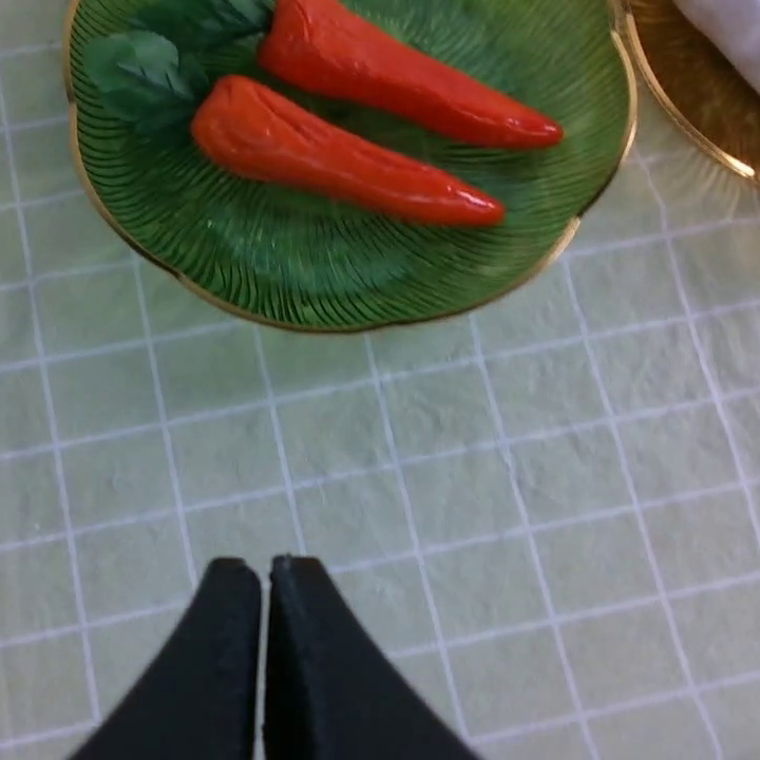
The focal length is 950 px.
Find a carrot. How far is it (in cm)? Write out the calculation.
Pixel: (260, 135)
Edges: (200, 106), (449, 224)
Span in pixels = sqrt((449 - 200)**2 + (224 - 106)**2) = 276 px
True span ~ 12.0 cm
Depth = focal length * true span / span in pixels = 950 * 12.0 / 276 = 41.3 cm
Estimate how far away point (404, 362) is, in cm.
42.2
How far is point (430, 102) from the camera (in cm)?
42.6
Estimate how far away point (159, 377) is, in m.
0.419
